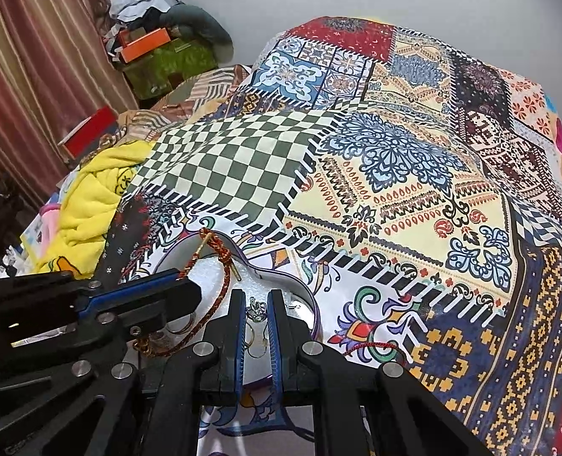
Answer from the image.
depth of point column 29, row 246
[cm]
55cm.
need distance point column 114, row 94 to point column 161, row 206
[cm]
166cm.
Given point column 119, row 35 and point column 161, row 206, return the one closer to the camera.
Point column 161, row 206.
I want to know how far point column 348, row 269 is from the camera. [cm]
16cm.
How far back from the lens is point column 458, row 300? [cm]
12cm.
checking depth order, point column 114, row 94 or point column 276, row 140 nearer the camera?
Point column 276, row 140.
